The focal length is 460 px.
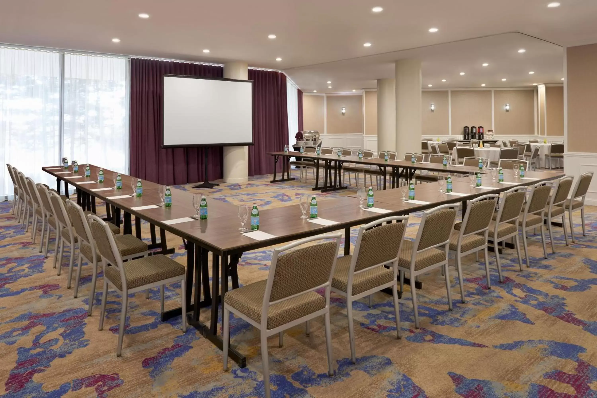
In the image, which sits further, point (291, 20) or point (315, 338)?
point (291, 20)

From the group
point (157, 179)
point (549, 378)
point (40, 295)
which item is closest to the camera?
point (549, 378)

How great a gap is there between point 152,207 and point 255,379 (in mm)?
1987

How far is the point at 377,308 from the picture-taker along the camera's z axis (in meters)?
3.51

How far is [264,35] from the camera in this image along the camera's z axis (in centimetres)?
780

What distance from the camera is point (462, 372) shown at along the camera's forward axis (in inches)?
101

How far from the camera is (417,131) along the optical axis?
35.0 feet

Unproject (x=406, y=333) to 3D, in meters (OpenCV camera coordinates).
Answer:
(0.72, 0.91, 3.06)

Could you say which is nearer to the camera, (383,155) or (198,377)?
(198,377)

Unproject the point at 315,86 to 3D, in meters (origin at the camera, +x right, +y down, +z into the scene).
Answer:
(0.61, -4.00, 16.22)

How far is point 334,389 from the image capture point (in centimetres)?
240

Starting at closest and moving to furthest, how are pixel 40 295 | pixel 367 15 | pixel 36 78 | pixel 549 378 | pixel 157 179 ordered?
pixel 549 378 → pixel 40 295 → pixel 367 15 → pixel 36 78 → pixel 157 179

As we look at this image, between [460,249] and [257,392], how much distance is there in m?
2.07

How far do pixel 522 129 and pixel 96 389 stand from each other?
18.2 meters

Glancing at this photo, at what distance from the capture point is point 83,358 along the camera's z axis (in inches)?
109

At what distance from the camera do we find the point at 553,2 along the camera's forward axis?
5684 millimetres

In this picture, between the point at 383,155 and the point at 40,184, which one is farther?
the point at 383,155

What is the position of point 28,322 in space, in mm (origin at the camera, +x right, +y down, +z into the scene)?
(-1965, 899, 3307)

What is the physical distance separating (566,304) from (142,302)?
3.34m

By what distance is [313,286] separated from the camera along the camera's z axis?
245cm

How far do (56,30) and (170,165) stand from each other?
13.7ft

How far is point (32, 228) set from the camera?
18.5 feet

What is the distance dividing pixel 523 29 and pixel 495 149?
17.9 ft
